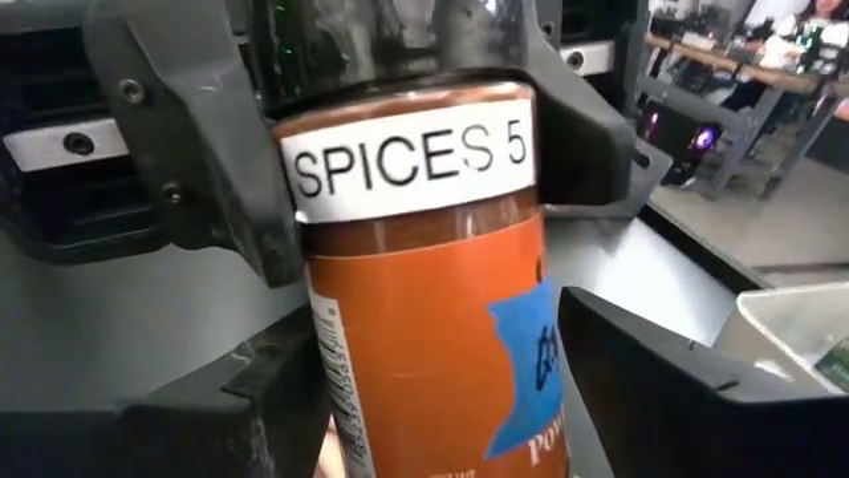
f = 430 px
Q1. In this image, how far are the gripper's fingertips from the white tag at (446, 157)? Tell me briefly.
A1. Measured from the fingertips, the white tag at (446, 157) is 57 mm away.

